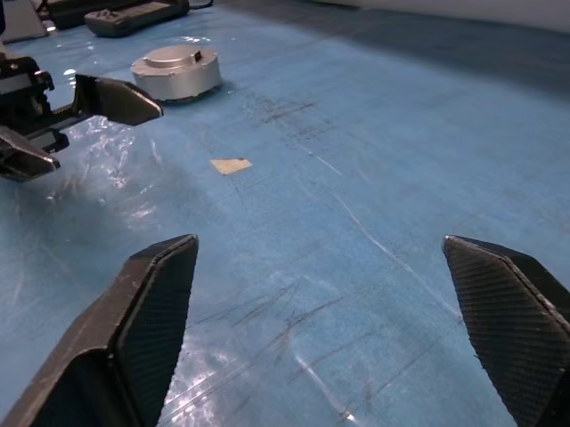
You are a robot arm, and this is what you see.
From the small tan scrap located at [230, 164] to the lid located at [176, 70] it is 15.2 cm.
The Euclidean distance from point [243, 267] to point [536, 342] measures 14.7 cm.
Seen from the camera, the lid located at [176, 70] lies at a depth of 35.6 cm.
